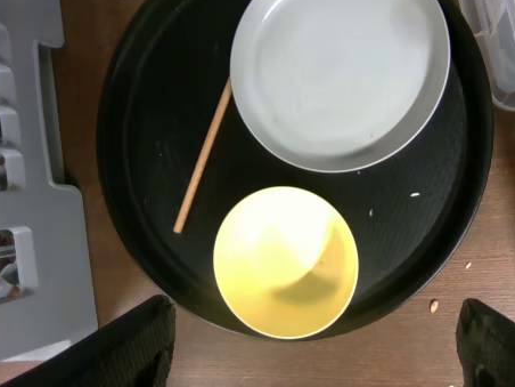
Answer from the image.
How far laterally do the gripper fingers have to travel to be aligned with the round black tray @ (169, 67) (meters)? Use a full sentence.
The lateral offset of the round black tray @ (169, 67) from the gripper fingertips is 0.146 m left.
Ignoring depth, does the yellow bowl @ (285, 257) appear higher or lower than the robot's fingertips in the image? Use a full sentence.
In the image, the yellow bowl @ (285, 257) appears higher than the robot's fingertips.
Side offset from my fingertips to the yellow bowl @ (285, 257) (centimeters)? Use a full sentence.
The lateral move that lines the hand up with the yellow bowl @ (285, 257) is 2.6 cm left.
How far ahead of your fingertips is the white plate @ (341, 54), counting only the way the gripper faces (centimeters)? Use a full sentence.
Counting only the direction the gripper points, the white plate @ (341, 54) is ahead of the jaw tips by 26.9 cm.
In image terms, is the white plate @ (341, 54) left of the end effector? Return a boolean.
false
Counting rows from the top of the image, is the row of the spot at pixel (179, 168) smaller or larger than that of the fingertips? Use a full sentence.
The row number is smaller for the spot at pixel (179, 168).
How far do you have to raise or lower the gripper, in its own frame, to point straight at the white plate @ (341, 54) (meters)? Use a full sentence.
The gripper's vertical error to the white plate @ (341, 54), expressed in its own frame, is 0.037 m up.
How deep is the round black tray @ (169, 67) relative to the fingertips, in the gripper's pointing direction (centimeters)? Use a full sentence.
The remaining forward travel before the fingers are even with the round black tray @ (169, 67) is 30.7 cm.
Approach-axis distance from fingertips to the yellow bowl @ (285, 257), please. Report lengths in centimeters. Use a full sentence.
Moving straight along its axis, the tool tip reaches the level of the yellow bowl @ (285, 257) after 20.0 cm.
